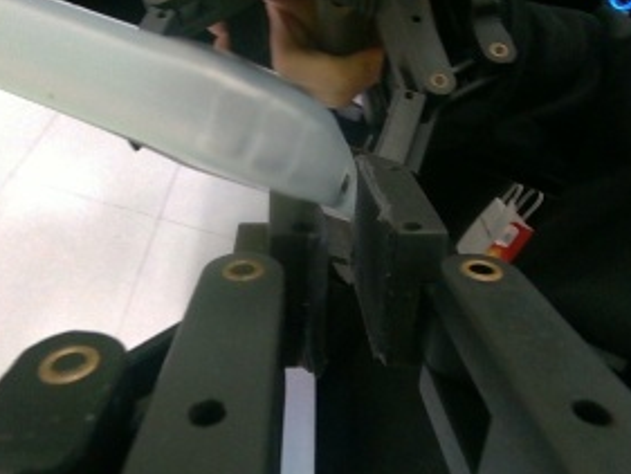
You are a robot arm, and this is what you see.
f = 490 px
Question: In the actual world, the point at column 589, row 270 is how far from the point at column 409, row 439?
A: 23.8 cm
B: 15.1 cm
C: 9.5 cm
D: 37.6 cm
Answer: B: 15.1 cm

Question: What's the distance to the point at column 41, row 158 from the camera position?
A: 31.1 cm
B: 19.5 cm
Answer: A: 31.1 cm

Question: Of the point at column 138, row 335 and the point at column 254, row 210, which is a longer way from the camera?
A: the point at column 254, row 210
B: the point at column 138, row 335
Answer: A: the point at column 254, row 210

